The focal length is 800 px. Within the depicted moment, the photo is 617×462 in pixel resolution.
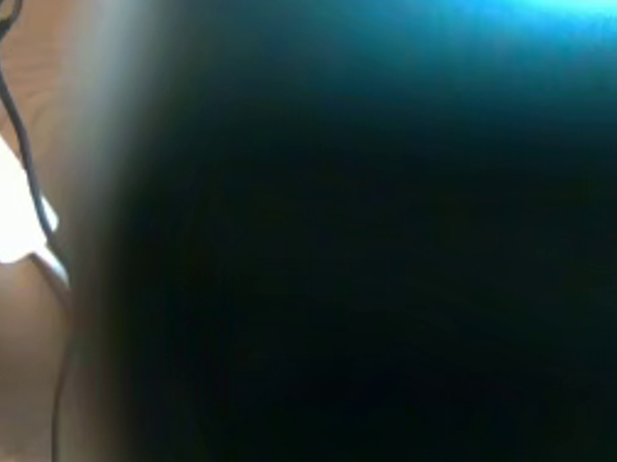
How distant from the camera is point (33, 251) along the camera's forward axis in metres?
0.612

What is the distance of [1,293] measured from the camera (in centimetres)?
56.7

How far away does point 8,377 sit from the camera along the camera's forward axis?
0.532 m

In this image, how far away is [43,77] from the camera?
0.760 meters

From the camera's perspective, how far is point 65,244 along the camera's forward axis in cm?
65.3
